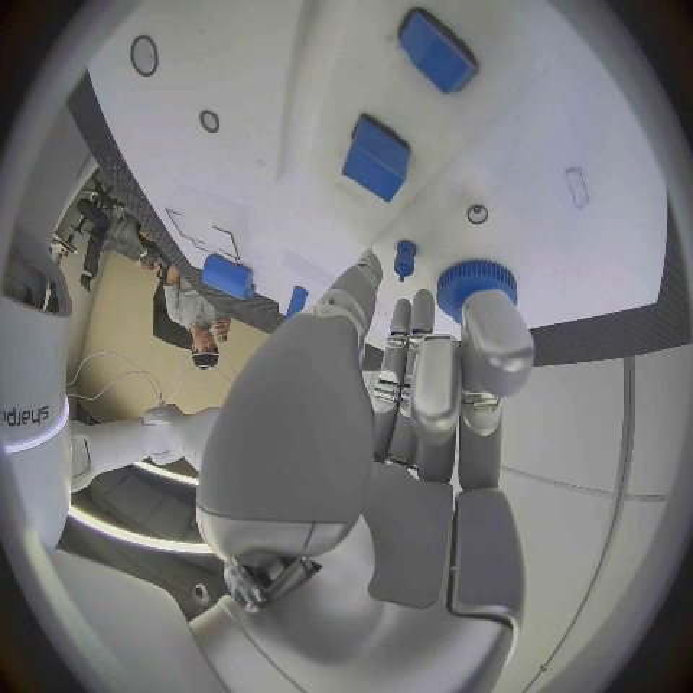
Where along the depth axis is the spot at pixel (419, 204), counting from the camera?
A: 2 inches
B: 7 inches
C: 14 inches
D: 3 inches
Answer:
D
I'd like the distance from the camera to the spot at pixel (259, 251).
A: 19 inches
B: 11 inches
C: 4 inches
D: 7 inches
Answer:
D
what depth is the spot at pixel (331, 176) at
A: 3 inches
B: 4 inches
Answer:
A
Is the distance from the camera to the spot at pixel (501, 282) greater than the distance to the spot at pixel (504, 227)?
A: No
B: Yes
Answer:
B
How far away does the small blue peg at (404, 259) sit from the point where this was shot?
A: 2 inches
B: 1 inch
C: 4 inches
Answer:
C
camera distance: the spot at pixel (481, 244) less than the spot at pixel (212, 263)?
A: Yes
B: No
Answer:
A
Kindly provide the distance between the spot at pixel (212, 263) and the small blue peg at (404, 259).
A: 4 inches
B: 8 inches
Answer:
B
